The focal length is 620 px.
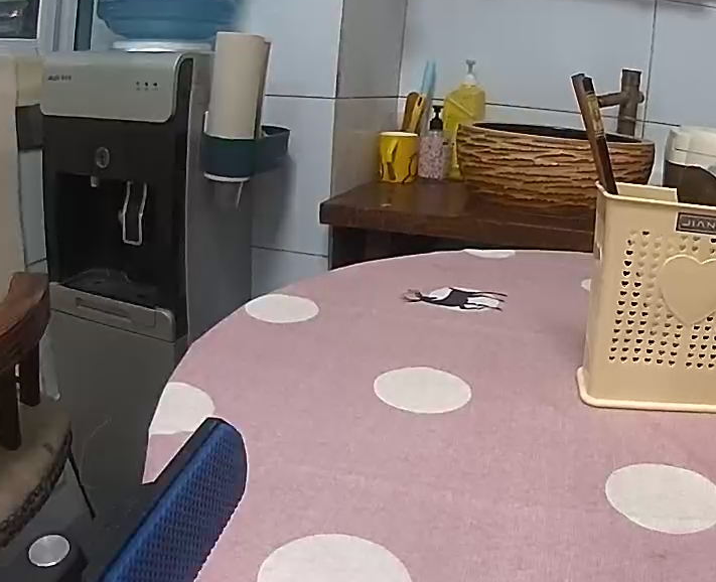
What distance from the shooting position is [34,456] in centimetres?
52.3

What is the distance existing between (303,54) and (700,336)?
91.6 centimetres

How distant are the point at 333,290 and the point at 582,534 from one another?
40.6cm

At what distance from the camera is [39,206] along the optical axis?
3.409ft

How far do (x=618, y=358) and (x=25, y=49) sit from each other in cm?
110.9

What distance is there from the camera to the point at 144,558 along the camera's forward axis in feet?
0.265

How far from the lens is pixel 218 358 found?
1.592ft

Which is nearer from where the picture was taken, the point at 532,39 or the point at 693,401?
the point at 693,401

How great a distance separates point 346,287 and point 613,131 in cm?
92.8

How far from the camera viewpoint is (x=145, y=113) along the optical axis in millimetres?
902

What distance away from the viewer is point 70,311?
1073 millimetres

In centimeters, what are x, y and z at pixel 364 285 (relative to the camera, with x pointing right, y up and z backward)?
(0.6, 0.6, -66.9)

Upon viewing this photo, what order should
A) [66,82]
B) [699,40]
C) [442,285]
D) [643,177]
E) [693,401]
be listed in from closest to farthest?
[693,401] < [442,285] < [66,82] < [643,177] < [699,40]

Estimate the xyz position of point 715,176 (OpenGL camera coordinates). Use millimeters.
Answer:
(269, 86, -407)

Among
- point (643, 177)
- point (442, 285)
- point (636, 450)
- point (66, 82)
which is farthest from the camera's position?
point (643, 177)

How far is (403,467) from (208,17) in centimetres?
90.0

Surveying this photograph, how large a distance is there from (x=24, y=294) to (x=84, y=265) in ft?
1.893

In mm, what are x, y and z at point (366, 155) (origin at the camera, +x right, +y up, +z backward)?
(13, 285, -1291)

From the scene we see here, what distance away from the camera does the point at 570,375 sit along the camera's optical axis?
0.468m

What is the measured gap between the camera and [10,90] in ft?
3.059

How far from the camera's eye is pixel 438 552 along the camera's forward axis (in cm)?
28.5

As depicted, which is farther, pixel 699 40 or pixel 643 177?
pixel 699 40

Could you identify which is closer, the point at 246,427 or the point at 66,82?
the point at 246,427
